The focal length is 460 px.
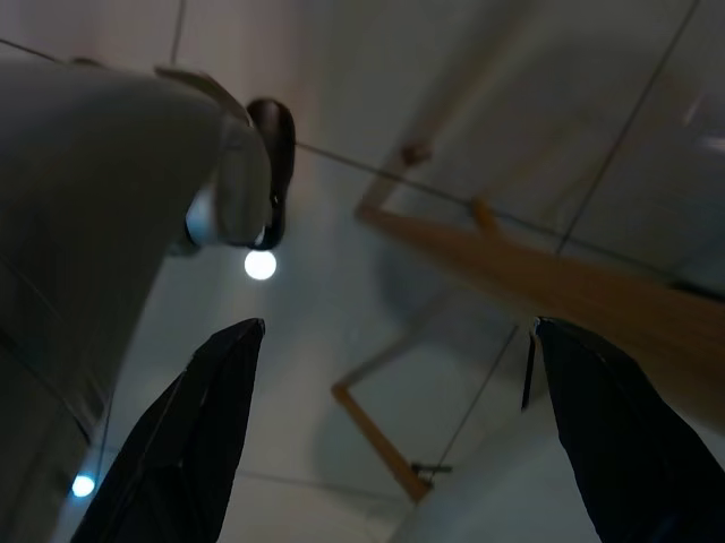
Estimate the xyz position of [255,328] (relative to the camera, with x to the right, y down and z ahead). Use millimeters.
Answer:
(-26, 15, 111)

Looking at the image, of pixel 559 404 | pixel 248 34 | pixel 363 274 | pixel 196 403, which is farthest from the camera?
pixel 363 274

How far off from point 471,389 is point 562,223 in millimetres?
323

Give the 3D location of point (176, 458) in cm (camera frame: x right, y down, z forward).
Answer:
(-2.7, 2.8, 6.7)

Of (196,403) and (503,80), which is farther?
(503,80)

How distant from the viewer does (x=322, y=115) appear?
23.54 inches

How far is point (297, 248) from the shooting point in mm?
662

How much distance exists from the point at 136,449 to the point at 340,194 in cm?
58.6

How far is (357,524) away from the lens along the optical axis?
35.47 inches

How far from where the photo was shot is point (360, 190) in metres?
0.643

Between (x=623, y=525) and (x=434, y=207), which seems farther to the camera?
(x=434, y=207)

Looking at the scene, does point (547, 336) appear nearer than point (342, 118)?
Yes

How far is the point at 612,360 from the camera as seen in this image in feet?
0.280

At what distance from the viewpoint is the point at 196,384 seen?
8.0 centimetres

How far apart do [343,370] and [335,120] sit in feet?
1.292

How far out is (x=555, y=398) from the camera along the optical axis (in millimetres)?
106

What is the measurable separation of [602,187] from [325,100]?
0.443 meters

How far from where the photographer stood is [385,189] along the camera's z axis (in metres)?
0.646

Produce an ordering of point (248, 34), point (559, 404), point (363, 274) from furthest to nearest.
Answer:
1. point (363, 274)
2. point (248, 34)
3. point (559, 404)

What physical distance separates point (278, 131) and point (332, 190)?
0.110m

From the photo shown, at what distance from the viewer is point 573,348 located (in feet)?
0.314

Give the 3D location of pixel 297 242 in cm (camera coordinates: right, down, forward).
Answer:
(-9.4, -3.3, 65.9)
